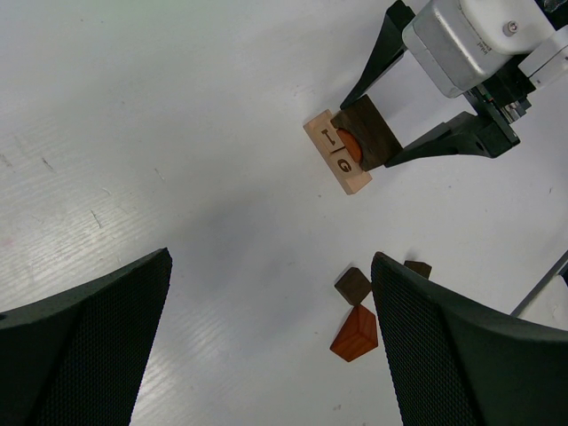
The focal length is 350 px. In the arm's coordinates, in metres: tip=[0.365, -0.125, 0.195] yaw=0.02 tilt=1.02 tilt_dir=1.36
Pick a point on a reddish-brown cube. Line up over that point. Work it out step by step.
Reddish-brown cube: pixel (356, 339)
Where the gripper would land: (209, 252)
Offset right in the picture ≈ 0.146 m
Offset up in the picture ≈ -0.087 m
Picture right, in the arm's axes = (cos(yaw), sin(yaw)) = (cos(0.02), sin(0.02)) = (1.000, 0.020)
Picture up, in the arm's axes = (-sin(yaw), cos(yaw)) = (-0.020, 1.000)
Move = offset right × picture right + offset up × picture up = 0.146 × (1.000, 0.020) + (-0.087) × (-0.020, 1.000) = (0.148, -0.084) m
New position = tip + move = (0.365, -0.125) + (0.148, -0.084) = (0.513, -0.209) m
Length of the move = √(0.148² + (-0.084)²) = 0.170 m
Lined up before moving (within 0.02 m)? 0.170 ≥ 0.02, so no
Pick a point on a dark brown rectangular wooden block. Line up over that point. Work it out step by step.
Dark brown rectangular wooden block: pixel (353, 286)
Where the gripper would land: (209, 252)
Offset right in the picture ≈ 0.148 m
Offset up in the picture ≈ -0.034 m
Picture right, in the arm's axes = (cos(yaw), sin(yaw)) = (cos(0.02), sin(0.02)) = (1.000, 0.020)
Picture up, in the arm's axes = (-sin(yaw), cos(yaw)) = (-0.020, 1.000)
Move = offset right × picture right + offset up × picture up = 0.148 × (1.000, 0.020) + (-0.034) × (-0.020, 1.000) = (0.149, -0.031) m
New position = tip + move = (0.365, -0.125) + (0.149, -0.031) = (0.514, -0.156) m
Length of the move = √(0.149² + (-0.031)²) = 0.152 m
Lined up before moving (within 0.02 m)? 0.152 ≥ 0.02, so no
